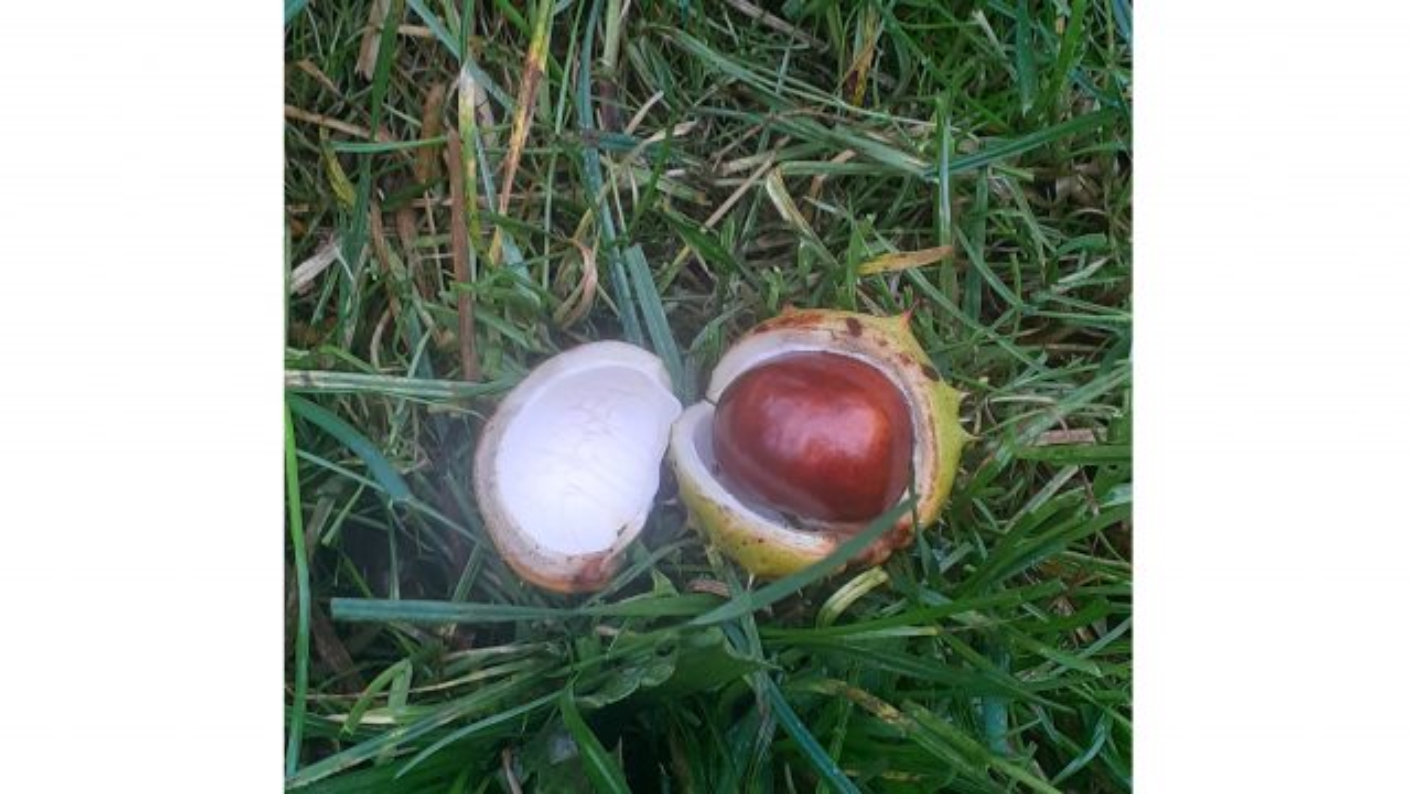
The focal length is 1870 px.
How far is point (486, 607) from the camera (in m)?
0.31
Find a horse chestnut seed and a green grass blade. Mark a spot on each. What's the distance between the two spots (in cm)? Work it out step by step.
Horse chestnut seed: pixel (814, 437), depth ≈ 30.0 cm
Green grass blade: pixel (512, 612), depth ≈ 30.9 cm
Offset across the image ≈ 5.7 cm
Depth offset = 30.9 - 30.0 = 0.9 cm
Total distance = √(offset across the image² + depth offset²) = √(5.7² + 0.9²) = 5.8 cm
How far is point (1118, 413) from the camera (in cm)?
32.6
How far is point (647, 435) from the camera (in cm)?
32.4
